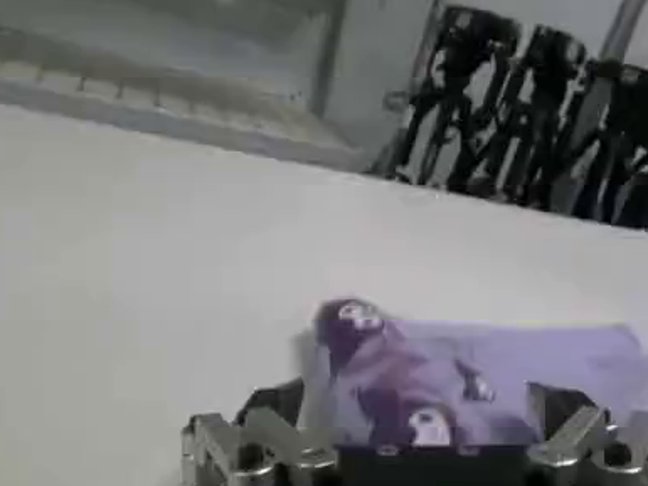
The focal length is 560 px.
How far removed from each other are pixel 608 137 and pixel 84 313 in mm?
1489

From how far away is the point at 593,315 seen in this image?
44.9 cm

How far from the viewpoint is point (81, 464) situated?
0.643 ft

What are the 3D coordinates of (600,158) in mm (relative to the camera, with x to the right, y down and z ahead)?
(756, -231, 1454)

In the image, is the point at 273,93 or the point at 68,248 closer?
the point at 68,248

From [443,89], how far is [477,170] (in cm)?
21.4

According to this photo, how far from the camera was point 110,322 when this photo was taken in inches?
10.90

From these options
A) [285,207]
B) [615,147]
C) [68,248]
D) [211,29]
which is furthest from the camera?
[615,147]

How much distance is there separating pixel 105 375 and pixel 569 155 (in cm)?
154.9

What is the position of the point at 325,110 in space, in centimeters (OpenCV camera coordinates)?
(0.8, -31.9, 135.6)

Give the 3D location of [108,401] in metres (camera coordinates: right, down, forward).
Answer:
(-0.085, 0.063, 0.228)

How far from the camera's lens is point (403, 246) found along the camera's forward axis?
0.484 m

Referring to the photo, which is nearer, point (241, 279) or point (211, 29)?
point (241, 279)

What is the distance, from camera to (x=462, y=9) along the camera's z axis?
1.212 metres

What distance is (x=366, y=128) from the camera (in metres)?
1.438

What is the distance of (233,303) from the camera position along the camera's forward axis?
0.322 m

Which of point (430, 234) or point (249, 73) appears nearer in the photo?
point (430, 234)

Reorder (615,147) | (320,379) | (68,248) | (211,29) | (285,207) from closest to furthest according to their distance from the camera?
(320,379) < (68,248) < (285,207) < (211,29) < (615,147)

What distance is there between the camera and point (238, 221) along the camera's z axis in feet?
1.435

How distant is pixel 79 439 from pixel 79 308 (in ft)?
0.293

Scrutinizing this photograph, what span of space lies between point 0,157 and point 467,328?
35.6cm

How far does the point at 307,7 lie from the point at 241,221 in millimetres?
987

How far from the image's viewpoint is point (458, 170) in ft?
3.868
